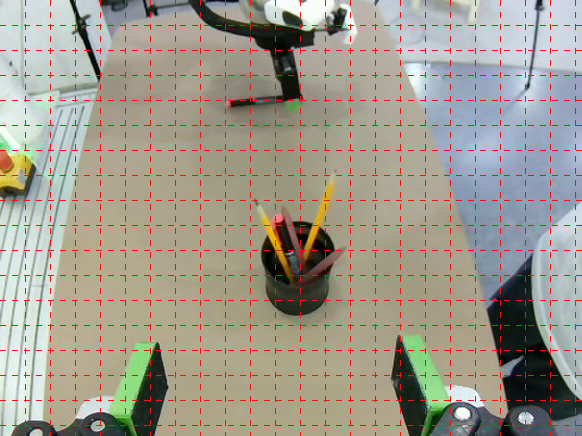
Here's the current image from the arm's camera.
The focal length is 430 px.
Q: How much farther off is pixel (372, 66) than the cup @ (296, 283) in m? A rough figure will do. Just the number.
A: 0.3
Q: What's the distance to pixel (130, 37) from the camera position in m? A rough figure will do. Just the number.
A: 0.9
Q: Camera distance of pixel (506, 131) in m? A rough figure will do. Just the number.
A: 2.0
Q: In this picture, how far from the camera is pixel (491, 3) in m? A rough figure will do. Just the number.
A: 2.6
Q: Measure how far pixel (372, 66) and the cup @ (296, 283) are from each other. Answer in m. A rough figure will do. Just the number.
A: 0.5
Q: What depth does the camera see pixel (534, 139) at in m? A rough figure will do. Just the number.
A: 1.9
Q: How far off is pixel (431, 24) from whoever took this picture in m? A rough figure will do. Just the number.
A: 2.4
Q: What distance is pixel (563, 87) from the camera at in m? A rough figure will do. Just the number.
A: 2.2
